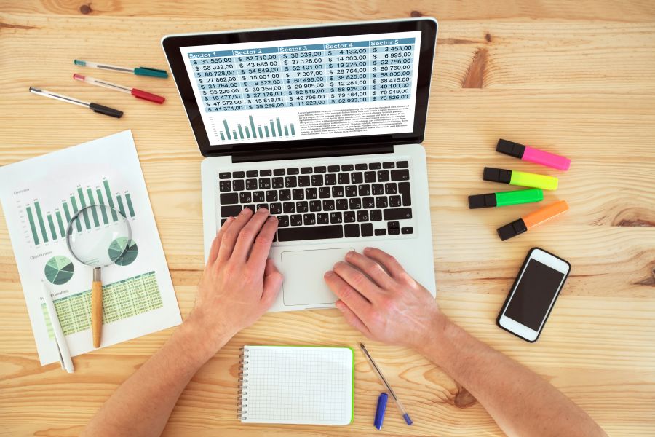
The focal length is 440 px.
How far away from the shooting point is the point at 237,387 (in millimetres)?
908

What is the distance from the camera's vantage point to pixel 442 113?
3.14 ft

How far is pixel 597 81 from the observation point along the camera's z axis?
0.95 metres

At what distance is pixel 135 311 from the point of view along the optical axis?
93 centimetres

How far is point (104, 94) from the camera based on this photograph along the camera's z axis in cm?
98

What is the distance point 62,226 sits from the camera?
957 mm

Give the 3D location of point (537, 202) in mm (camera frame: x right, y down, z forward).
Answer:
(441, -33, 930)

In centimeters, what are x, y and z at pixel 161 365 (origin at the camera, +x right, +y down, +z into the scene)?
(-33, 29, 88)

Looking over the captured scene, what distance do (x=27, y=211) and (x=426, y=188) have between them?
0.85 meters

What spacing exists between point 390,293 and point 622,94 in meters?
0.66

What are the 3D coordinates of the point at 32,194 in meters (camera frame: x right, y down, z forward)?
(-0.64, -0.05, 0.96)

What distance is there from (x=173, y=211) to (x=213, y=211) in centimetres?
10

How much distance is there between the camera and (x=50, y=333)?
931 millimetres

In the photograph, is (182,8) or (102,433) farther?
(182,8)

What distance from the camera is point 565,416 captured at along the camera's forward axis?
789 millimetres

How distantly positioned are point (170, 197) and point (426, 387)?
0.67 metres

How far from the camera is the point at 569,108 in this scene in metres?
0.95

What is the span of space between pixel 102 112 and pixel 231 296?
50 centimetres

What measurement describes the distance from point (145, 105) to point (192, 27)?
0.20m
